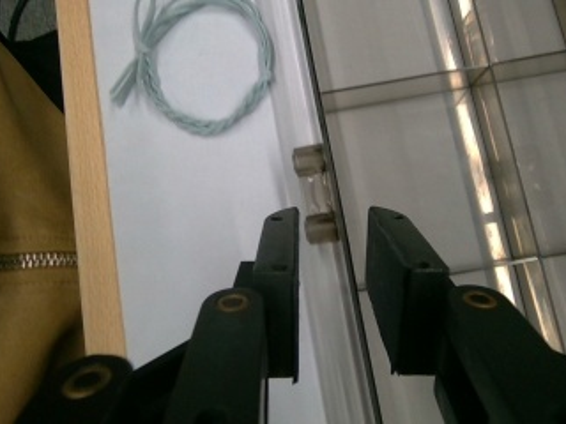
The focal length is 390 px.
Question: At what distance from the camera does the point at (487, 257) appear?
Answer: Seen from the camera, the point at (487, 257) lies at a depth of 14.8 cm.

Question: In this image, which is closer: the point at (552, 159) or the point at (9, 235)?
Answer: The nearer to the camera, of the point at (552, 159) and the point at (9, 235), is the point at (552, 159).

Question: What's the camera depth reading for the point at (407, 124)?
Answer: The point at (407, 124) is at a depth of 15.6 cm.

